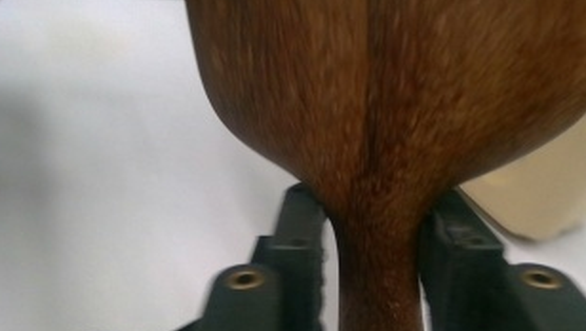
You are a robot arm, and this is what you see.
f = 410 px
Q: Report the depth value at the point at (535, 299). Report lengths in inches.
A: Approximately 2.3 inches
Q: Which sits further from the lens, the point at (390, 168) or the point at (155, 42)?
A: The point at (155, 42)
Q: Can you tell how far the point at (468, 316) is from the camera? Report lengths in inches.
A: Approximately 2.8 inches
Q: Estimate the distance from the camera to the point at (444, 12). Report lengths in inches.
A: Approximately 2.7 inches
Q: How far off is the point at (267, 116) from whoever took this picture? Report lengths in inches.
A: Approximately 3.3 inches
Q: What's the depth to the point at (360, 21)? Report lengths in inches.
A: Approximately 2.9 inches
